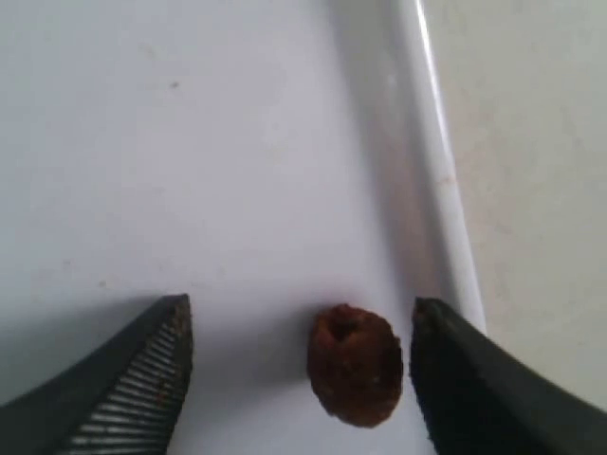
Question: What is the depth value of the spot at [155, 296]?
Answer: 5.0 inches

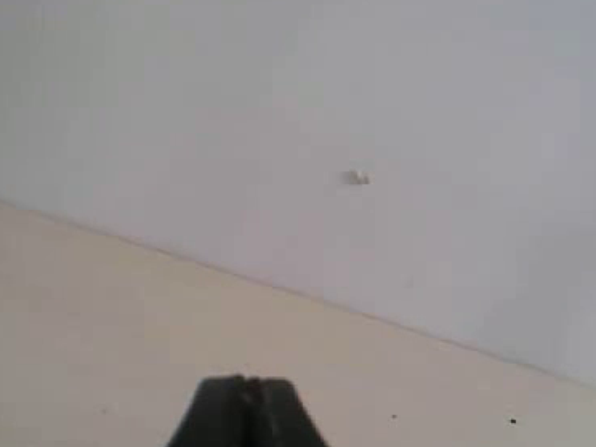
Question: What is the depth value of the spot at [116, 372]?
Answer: 20.0 inches

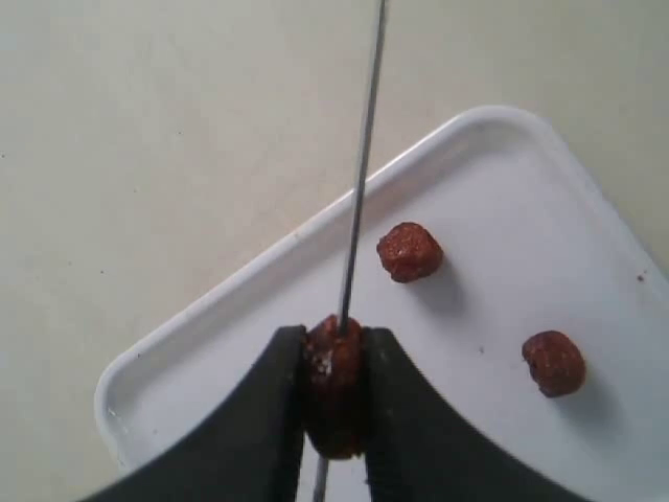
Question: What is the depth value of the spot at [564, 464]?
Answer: 8.6 inches

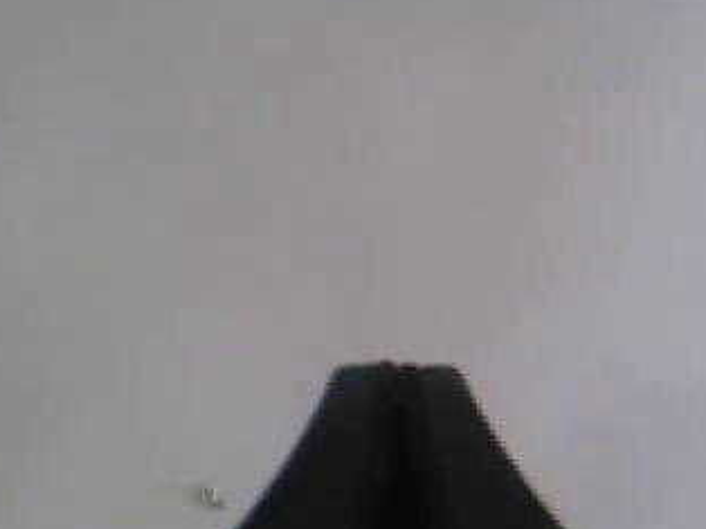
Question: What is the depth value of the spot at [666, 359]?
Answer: 27.0 inches

